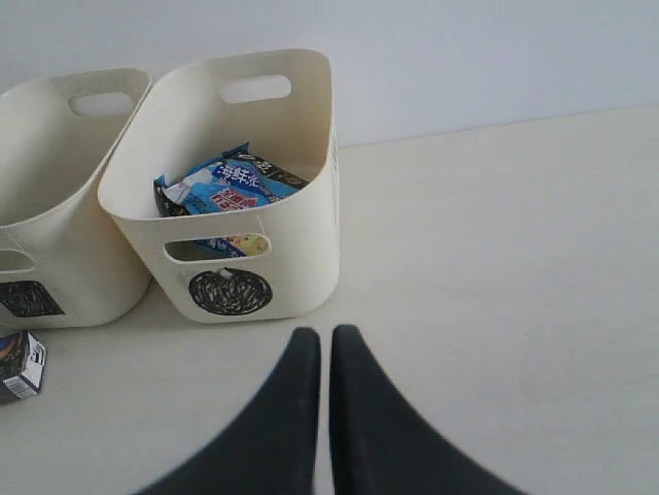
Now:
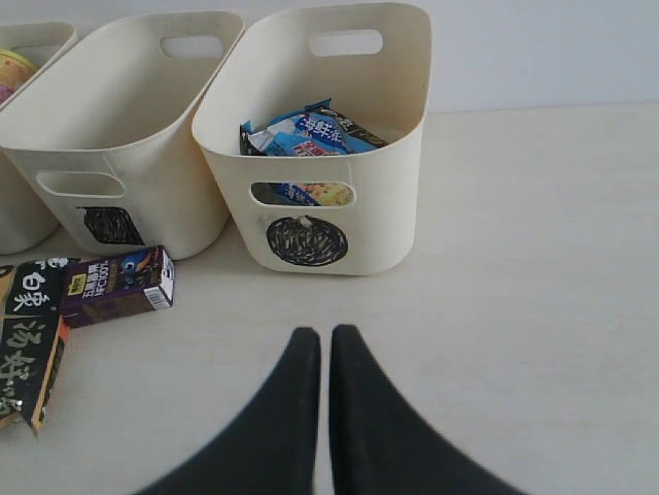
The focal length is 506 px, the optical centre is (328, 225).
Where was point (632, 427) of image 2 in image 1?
[553, 436]
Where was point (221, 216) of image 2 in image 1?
[144, 274]
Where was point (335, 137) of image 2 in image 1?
[253, 183]
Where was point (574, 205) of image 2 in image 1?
[484, 224]
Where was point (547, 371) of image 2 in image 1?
[471, 391]
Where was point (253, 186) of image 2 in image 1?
[167, 245]
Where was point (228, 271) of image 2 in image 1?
[156, 330]
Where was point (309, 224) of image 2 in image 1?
[230, 275]
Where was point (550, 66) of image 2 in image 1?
[451, 94]
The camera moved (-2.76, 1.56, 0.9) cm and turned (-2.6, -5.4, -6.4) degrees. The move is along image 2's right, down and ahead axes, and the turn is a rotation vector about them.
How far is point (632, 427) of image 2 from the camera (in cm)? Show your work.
In image 1: (553, 436)
Lens distortion: small
With the camera's turn undone = (553, 436) rotated by (2.6, 5.4, 6.4) degrees = (583, 445)
Disparity in x = 583 - 632 = -49 px
Pixels from centre = 583 - 328 = 255 px
Depth = (focal length * move right - pixels from centre * move ahead) / disparity = (506 * (-2.76) - 255 * 0.9) / (-49) = (-1396.56 - 229.5) / (-49) = -1626.06 / (-49) = 33.2 cm
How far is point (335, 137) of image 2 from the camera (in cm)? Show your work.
In image 1: (253, 183)
Lens distortion: small
With the camera's turn undone = (253, 183) rotated by (2.6, 5.4, 6.4) degrees = (307, 155)
Disparity in x = 307 - 335 = -28 px
Pixels from centre = 307 - 328 = -21 px
Depth = (focal length * move right - pixels from centre * move ahead) / disparity = (506 * (-2.76) - (-21) * 0.9) / (-28) = (-1396.56 - (-18.9)) / (-28) = -1377.66 / (-28) = 49.2 cm
